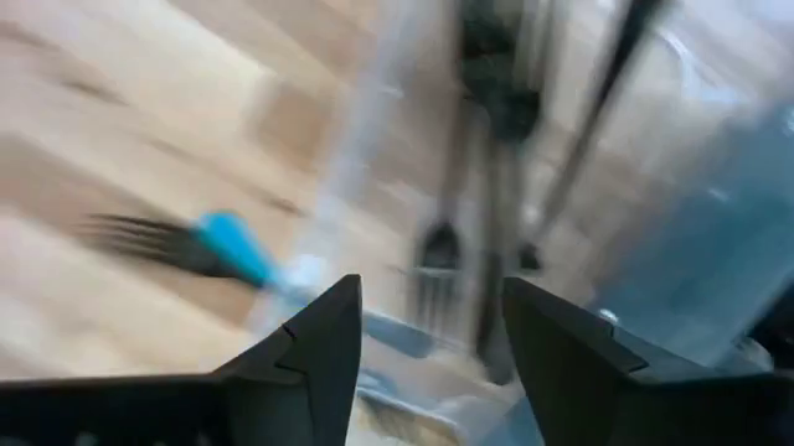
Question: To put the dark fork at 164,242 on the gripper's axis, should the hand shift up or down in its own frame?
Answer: down

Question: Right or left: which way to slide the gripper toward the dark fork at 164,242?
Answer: left

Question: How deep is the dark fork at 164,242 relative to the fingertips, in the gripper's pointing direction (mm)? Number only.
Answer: 92

